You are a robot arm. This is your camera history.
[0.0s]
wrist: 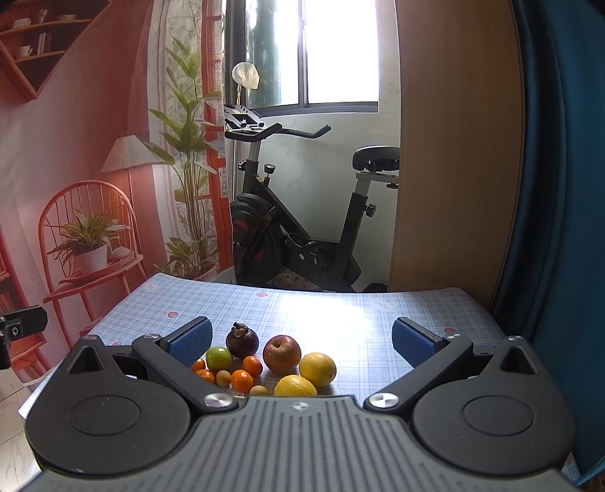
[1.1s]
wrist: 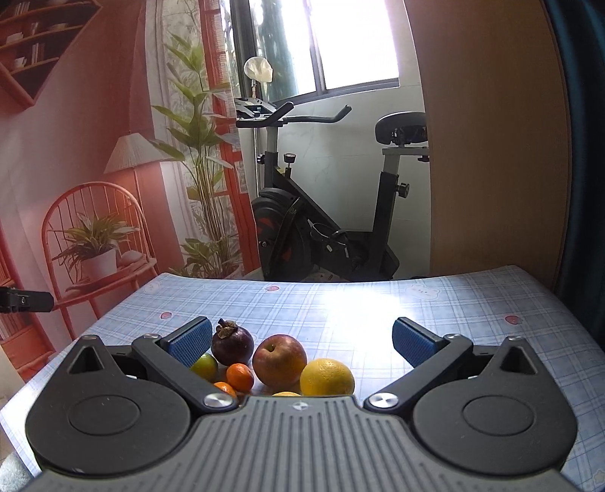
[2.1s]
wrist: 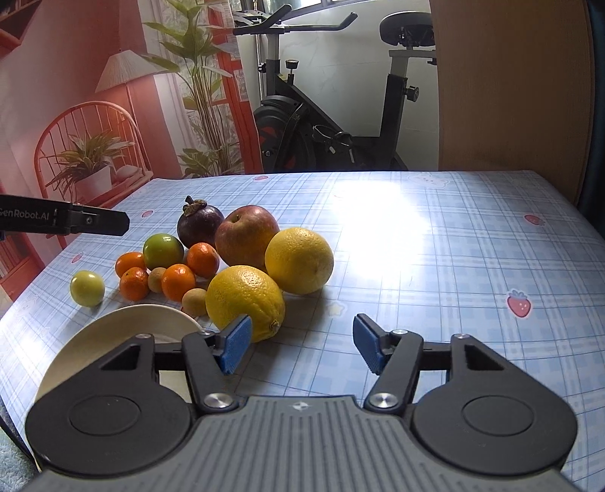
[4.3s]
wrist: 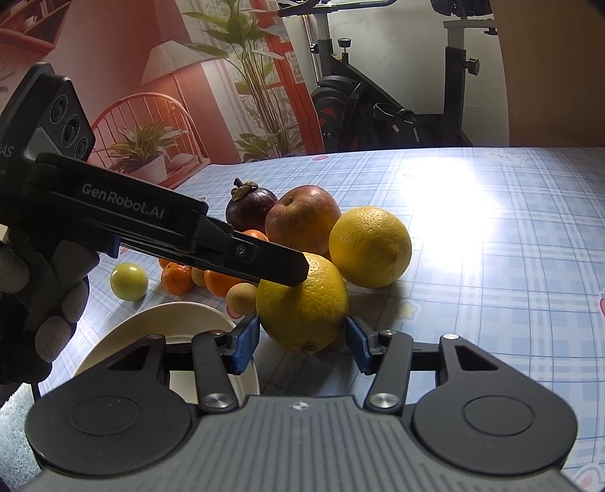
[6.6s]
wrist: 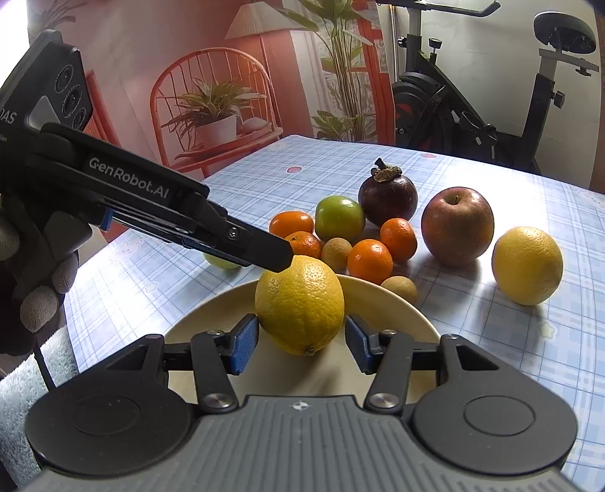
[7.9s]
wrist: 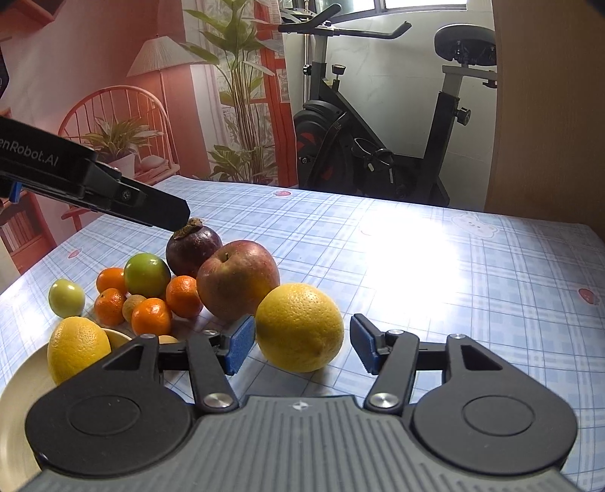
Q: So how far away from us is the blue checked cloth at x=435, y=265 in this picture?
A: approximately 260 millimeters
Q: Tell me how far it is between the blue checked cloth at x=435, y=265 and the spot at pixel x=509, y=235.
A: approximately 135 millimeters
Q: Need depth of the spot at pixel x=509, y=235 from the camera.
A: approximately 285 millimeters
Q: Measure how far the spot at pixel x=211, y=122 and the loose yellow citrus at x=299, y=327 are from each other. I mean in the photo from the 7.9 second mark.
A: approximately 996 millimeters
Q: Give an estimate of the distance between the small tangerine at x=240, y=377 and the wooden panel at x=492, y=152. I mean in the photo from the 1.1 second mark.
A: approximately 587 millimeters
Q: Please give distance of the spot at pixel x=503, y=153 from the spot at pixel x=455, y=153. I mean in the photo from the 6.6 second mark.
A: approximately 282 millimeters
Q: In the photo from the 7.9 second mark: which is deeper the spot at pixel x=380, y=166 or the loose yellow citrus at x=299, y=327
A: the spot at pixel x=380, y=166
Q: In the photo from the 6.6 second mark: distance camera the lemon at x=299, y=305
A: approximately 134 millimeters
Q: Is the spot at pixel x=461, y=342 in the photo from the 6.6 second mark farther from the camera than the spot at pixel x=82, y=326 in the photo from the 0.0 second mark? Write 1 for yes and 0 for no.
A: 0
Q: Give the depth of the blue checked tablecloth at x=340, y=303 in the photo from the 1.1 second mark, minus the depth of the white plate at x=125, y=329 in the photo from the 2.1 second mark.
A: 265 millimeters
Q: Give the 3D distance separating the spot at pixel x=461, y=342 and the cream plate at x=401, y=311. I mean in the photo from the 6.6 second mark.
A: approximately 92 millimeters
